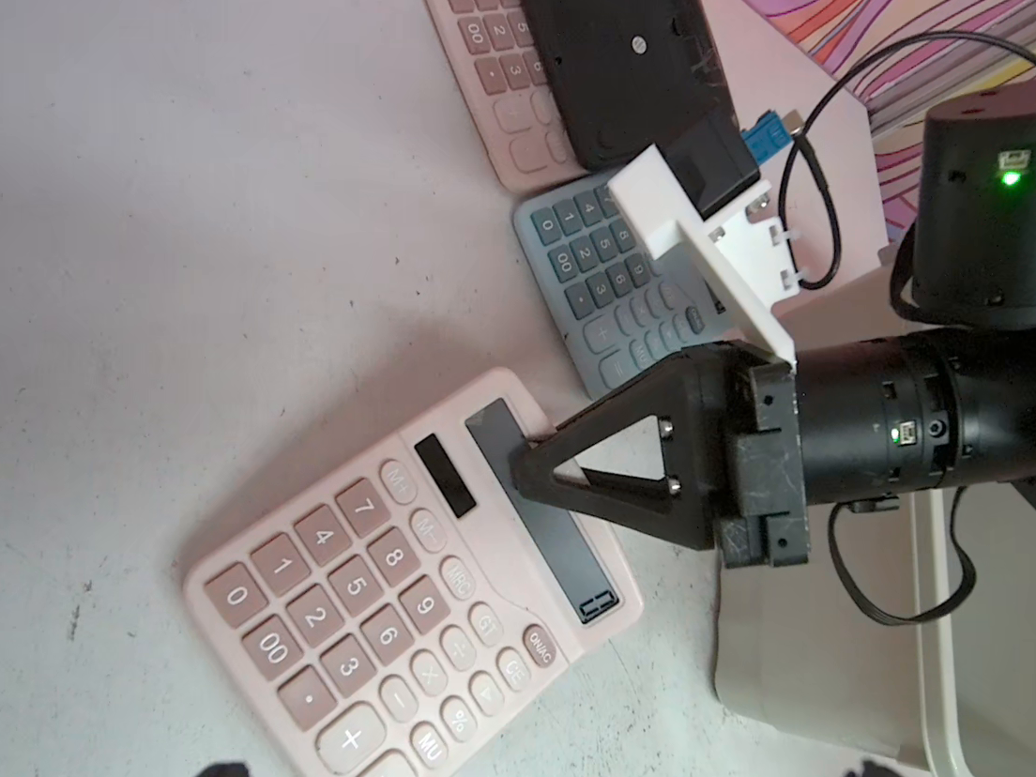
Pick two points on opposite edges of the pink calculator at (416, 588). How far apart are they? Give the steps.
Real size ≈ 11.8 cm
Edges: (334, 470), (509, 721)
Apparent size = √((509 - 334)² + (721 - 470)²) = 306 px
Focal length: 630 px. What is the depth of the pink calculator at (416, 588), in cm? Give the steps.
Depth = focal length × real size / apparent size = 630 × 11.8 / 306 = 24.3 cm
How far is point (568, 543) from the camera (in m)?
0.28
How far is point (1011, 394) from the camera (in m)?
0.21
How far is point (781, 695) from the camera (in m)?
0.35
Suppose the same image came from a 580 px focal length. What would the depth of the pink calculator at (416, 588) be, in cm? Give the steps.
Depth = focal length × real size / apparent size = 580 × 11.8 / 306 = 22.4 cm
